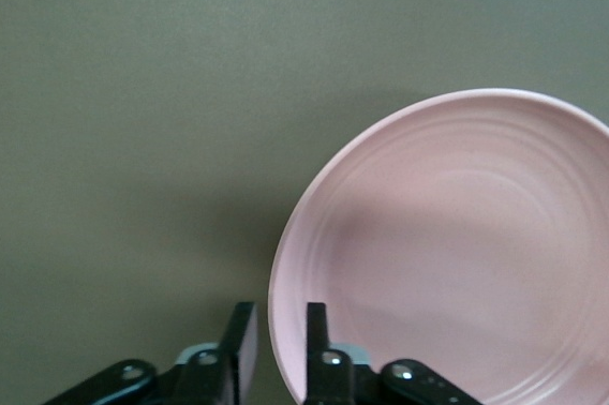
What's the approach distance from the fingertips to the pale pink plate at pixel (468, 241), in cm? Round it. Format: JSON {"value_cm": 5}
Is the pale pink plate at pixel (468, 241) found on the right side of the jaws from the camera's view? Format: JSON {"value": true}
